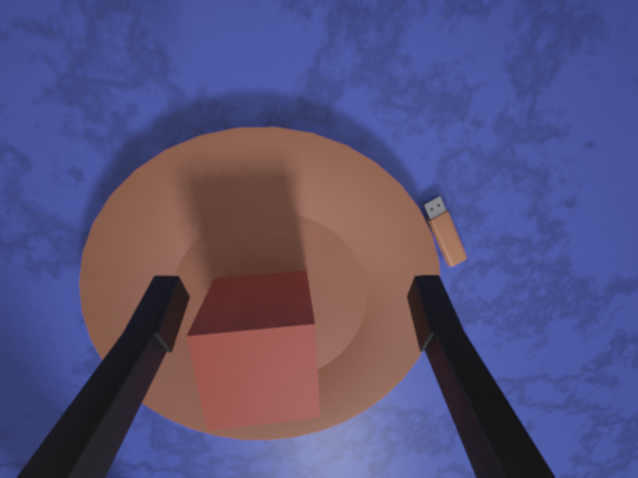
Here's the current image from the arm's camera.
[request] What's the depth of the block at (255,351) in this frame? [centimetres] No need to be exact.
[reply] 16 centimetres
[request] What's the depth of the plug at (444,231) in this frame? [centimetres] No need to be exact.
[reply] 21 centimetres
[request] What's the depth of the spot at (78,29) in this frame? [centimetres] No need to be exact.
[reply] 16 centimetres
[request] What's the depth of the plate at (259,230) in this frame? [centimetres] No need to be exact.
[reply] 20 centimetres
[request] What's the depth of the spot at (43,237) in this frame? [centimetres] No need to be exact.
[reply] 19 centimetres
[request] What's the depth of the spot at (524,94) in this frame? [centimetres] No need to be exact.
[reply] 19 centimetres
